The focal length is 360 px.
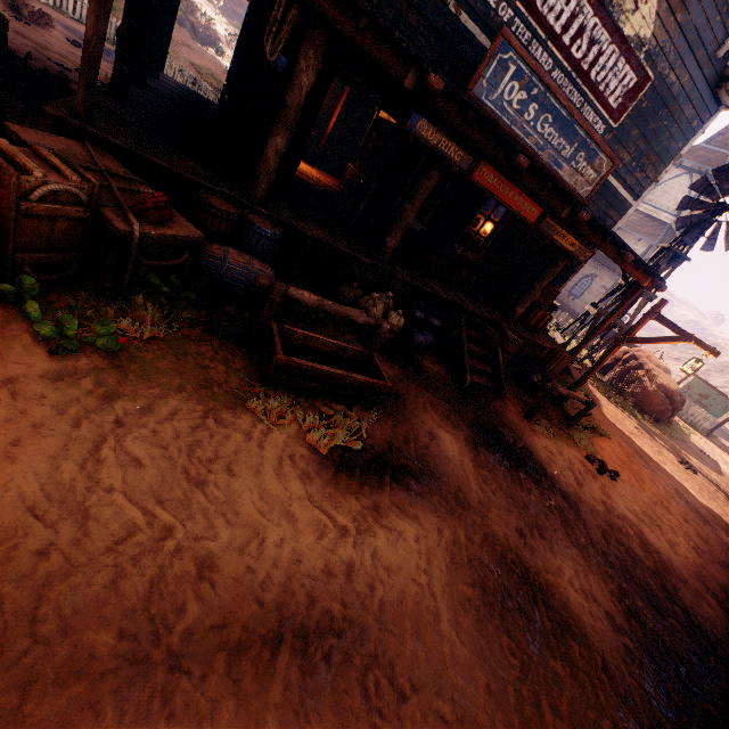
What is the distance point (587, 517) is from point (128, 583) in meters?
6.13

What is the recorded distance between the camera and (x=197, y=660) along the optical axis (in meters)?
2.02

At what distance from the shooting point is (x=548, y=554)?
4.43 m

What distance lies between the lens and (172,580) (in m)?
2.23

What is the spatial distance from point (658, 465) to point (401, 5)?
12441mm

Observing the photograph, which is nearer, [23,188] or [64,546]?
[64,546]

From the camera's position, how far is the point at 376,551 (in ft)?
10.5

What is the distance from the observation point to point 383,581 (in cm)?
297

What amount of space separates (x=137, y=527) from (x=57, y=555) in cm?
40

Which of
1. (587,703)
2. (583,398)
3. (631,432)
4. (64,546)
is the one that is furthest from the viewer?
(631,432)

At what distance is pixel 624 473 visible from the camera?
8.28m

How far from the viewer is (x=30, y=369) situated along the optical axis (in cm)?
279

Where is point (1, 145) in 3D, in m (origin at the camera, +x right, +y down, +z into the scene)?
(-2.92, -1.76, 2.93)

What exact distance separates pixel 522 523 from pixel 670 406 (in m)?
14.7

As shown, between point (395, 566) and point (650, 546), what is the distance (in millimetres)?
5536

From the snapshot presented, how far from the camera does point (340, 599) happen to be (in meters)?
2.68

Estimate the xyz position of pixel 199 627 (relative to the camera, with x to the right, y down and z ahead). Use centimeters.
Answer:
(-96, 153, 213)

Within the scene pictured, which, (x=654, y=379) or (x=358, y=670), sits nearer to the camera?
(x=358, y=670)

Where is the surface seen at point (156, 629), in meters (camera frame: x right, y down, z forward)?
(-1.16, 1.48, 2.03)

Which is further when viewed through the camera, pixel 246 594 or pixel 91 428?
pixel 91 428

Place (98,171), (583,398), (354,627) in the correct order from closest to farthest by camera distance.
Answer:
(354,627) → (98,171) → (583,398)

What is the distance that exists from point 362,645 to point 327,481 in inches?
52.3

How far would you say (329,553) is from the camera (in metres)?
2.93
